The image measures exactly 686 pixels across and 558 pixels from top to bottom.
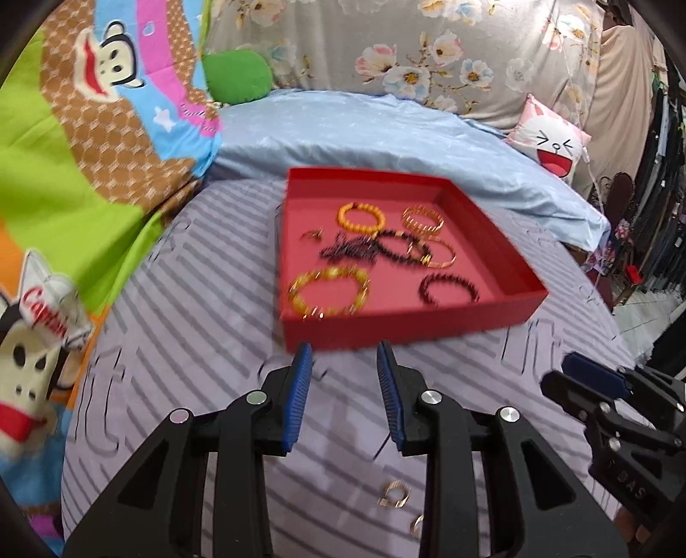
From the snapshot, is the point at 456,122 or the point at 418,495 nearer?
the point at 418,495

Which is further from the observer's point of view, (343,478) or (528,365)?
(528,365)

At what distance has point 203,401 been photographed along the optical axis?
0.498 ft

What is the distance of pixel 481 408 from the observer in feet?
0.550

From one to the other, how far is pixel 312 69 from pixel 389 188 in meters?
0.967

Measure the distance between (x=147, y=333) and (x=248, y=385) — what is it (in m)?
0.107

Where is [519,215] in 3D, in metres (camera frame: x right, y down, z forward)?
(0.350, -0.127, 0.430)

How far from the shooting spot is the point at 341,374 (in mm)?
183

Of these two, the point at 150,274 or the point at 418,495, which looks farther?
the point at 150,274

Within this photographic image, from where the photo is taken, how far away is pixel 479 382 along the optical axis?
0.602ft

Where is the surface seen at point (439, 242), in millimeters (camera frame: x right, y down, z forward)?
(121, -46, 314)

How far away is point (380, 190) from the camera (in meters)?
0.358

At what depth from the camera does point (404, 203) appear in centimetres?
37.3

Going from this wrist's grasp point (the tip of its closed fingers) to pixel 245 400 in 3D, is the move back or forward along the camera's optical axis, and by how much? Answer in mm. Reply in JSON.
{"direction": "back", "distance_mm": 57}

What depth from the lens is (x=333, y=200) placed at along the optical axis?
35.3 cm

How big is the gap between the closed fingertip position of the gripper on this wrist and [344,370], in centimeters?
6.4

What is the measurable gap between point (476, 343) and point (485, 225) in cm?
15.6

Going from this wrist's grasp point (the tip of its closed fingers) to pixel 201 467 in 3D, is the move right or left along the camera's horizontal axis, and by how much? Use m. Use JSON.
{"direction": "left", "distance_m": 0.043}

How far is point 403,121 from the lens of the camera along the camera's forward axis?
2.445 ft

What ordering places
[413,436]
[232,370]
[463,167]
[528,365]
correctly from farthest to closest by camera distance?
[463,167] > [528,365] > [232,370] > [413,436]

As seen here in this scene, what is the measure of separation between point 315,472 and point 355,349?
9.8cm

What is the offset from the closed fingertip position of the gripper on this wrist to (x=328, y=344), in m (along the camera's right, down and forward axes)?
(-0.010, 0.011, 0.054)

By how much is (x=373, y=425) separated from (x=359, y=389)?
0.094ft

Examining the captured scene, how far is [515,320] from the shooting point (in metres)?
0.217

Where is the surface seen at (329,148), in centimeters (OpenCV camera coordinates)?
(-2.4, -23.9, 44.2)

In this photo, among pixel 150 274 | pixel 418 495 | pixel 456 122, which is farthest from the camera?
pixel 456 122

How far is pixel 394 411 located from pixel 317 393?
0.108m
